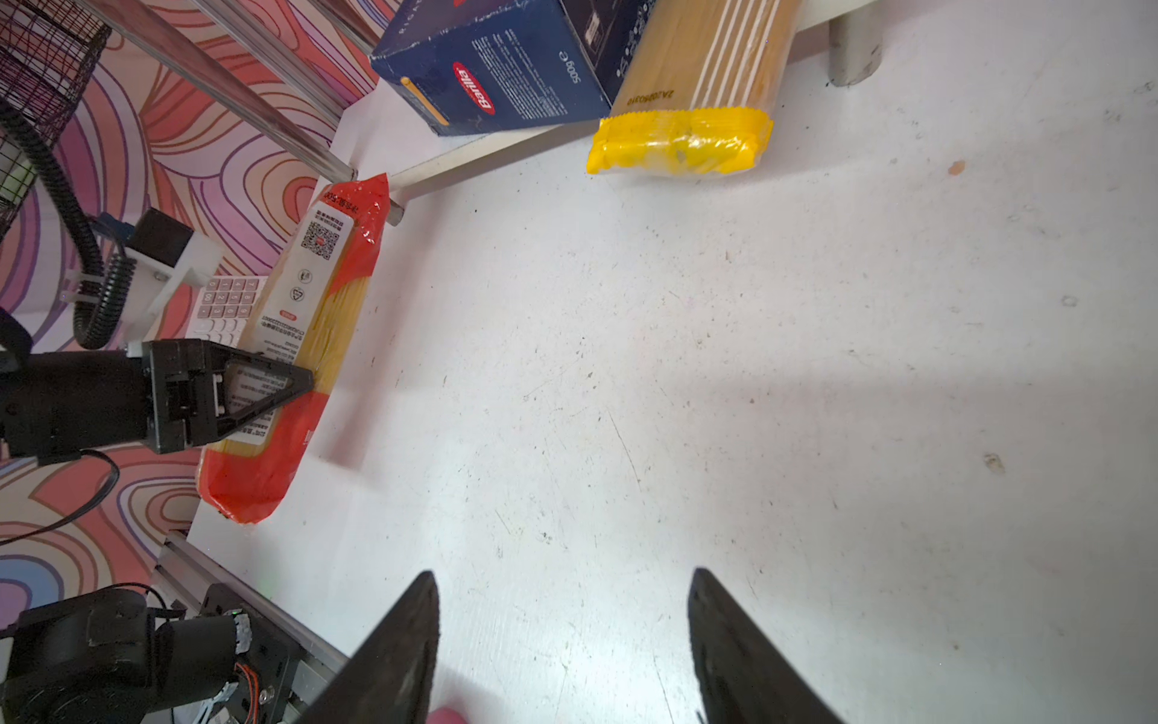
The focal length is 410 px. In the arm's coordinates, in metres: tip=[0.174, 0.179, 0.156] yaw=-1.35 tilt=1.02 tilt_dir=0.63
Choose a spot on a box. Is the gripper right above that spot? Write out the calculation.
Box: pixel (488, 64)
Where the gripper would land: (708, 572)
Gap right in the picture ≈ -0.062 m
Gap up in the picture ≈ 0.273 m
Picture right, in the arm's axes = (cos(yaw), sin(yaw)) = (cos(-1.35), sin(-1.35)) = (0.219, -0.976)
Picture up, in the arm's axes = (-sin(yaw), cos(yaw)) = (0.976, 0.219)
Move = gap right · picture right + gap up · picture up = -0.062 · (0.219, -0.976) + 0.273 · (0.976, 0.219) = (0.253, 0.120) m
Goal = tip + move = (0.174, 0.179) + (0.253, 0.120) = (0.427, 0.299) m
Distance to move = √(0.253² + 0.120²) = 0.280 m
Lined up (within 0.02 m)? 0.280 ≥ 0.02, so no
